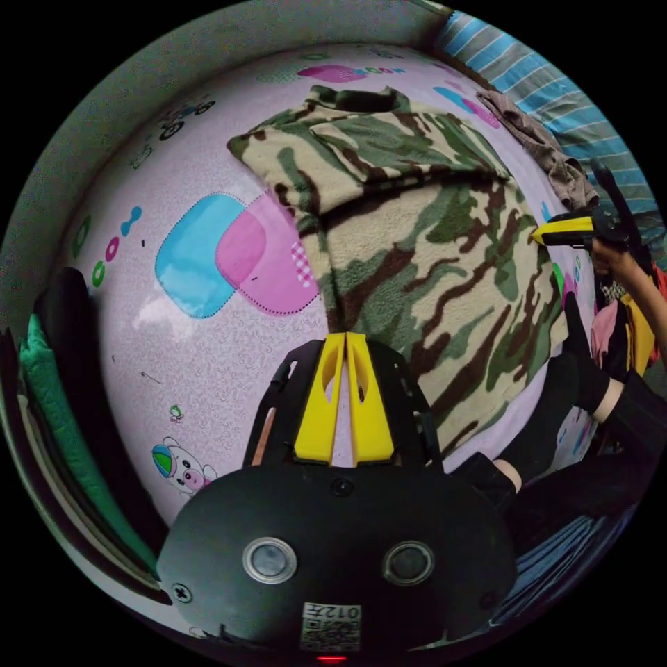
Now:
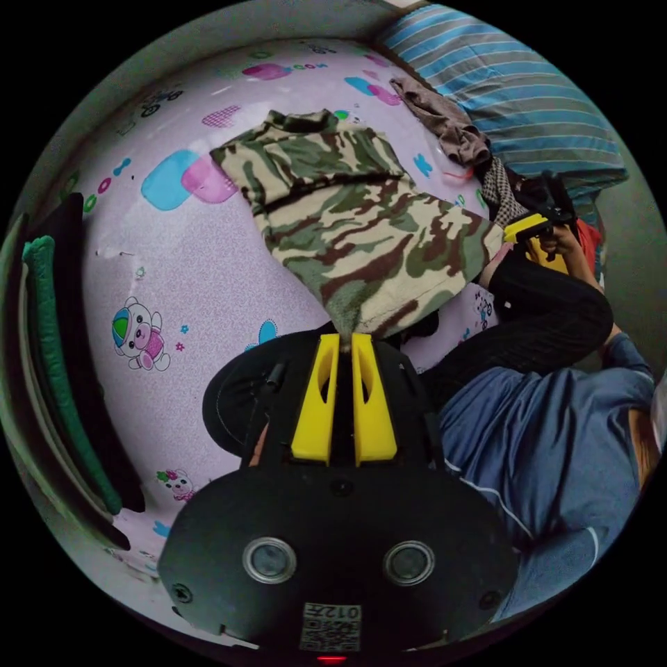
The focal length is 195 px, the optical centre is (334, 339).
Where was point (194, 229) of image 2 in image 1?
[249, 363]
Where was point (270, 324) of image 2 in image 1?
hidden
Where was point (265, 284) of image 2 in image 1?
hidden
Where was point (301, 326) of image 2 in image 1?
hidden
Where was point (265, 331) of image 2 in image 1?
hidden
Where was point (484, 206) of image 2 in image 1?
[590, 261]
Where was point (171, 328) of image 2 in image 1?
hidden
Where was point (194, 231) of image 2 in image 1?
[249, 367]
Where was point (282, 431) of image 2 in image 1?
on the gripper
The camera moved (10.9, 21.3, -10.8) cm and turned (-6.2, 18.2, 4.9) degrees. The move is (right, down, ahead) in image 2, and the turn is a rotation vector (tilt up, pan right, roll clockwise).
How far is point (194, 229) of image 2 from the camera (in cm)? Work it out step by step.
Same point in image 1: (249, 363)
Lens distortion: too large to triangulate
Estimated depth ≈ 26.6 cm
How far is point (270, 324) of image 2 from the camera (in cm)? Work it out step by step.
Same point in image 1: hidden, so can't triangulate
Estimated depth ≈ 35.3 cm
